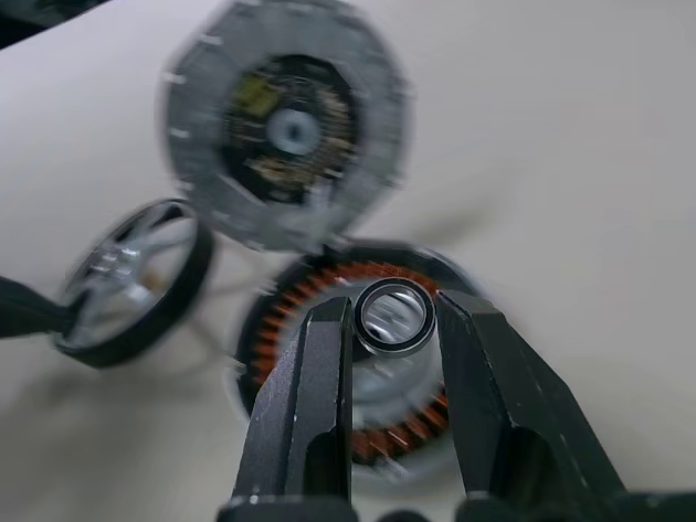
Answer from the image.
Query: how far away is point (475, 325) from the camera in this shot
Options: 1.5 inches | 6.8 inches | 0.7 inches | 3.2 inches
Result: 3.2 inches
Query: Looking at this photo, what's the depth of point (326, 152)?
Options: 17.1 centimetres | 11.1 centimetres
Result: 17.1 centimetres
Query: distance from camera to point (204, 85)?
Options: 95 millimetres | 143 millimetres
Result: 143 millimetres
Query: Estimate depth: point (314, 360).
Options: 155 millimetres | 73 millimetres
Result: 73 millimetres
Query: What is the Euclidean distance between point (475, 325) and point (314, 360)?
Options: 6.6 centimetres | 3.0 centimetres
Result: 3.0 centimetres
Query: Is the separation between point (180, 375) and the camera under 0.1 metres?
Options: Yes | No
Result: No
